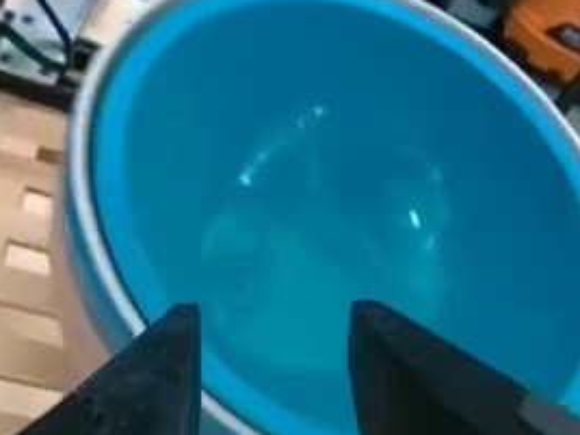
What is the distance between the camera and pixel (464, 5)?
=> 2827 millimeters.
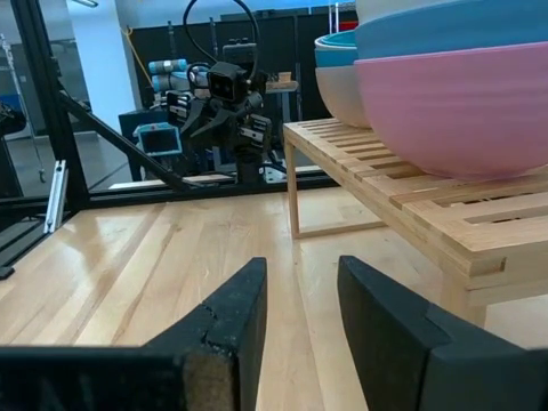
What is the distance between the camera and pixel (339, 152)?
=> 326 millimeters.
